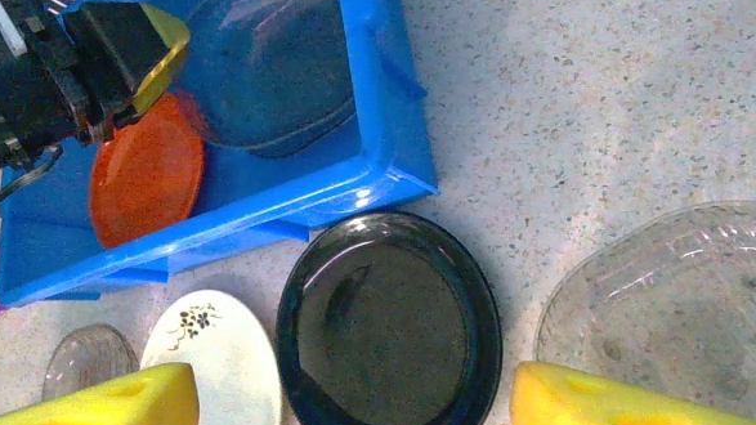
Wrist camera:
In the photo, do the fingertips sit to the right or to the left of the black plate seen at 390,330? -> left
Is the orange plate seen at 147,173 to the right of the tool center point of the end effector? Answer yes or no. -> no
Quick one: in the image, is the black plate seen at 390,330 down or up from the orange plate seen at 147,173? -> down
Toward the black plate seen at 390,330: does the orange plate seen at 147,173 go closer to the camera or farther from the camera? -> closer
